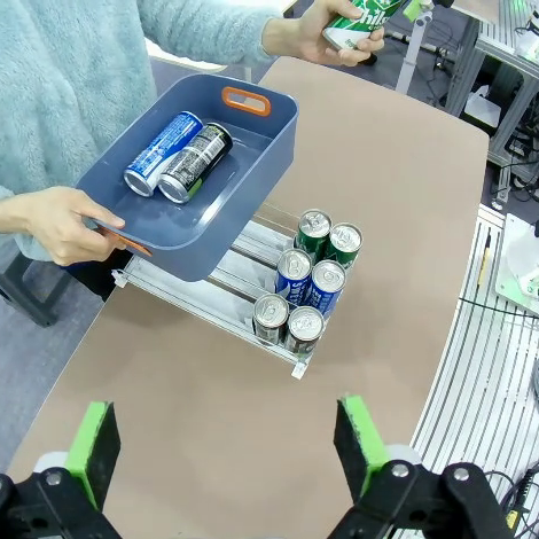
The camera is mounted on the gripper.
What would you say the width of the dark can @ (181, 180) is? (Unit: centimeters) Just the number.
4.6
please estimate depth for the blue can @ (142, 174)
(Unit: centimeters) Just the number.
52.2
Find the real distance, not the image one, between the blue can @ (142, 174) and the dark blue rectangular plastic bin @ (196, 247). (Unit: centimeters) Just the number.
14.3
